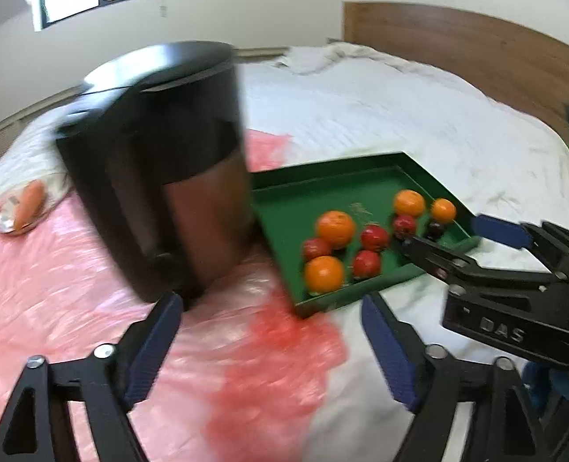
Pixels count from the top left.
Prompt: How far does the camera sit from the dish at (54, 194)? No need to be exact. Don't use digits.
Response: Three hundred ninety-six millimetres

Prompt: How far does the camera sit from the spot at (319, 33)? No need to be exact. Don't use digits.
Response: One thousand seven hundred thirty-eight millimetres

Prompt: How far does the camera sit from the spot at (363, 266)? No need to be exact. Don't use digits.
Response: Two hundred seventy-five millimetres

Prompt: How far does the camera sit from the spot at (394, 168)? No need to be exact. Don't use digits.
Response: Four hundred sixty-seven millimetres

Prompt: How far does the camera sit from the spot at (253, 5)? No need to be exact. Don't use digits.
Response: One thousand four hundred twenty-six millimetres

Prompt: How far does the camera sit from the spot at (406, 12)? No need to be exact. Don't use digits.
Response: Nine hundred forty-four millimetres

Prompt: How far off is the spot at (319, 33) from the dish at (54, 194)? No need to be exact. Don't use digits.
Response: Two thousand one hundred fifty-four millimetres

Prompt: How far would I have to move to get from the spot at (406, 12) to the spot at (394, 168) in a straight line? No need to be exact. Don't use digits.
Response: One thousand one hundred eighty-eight millimetres

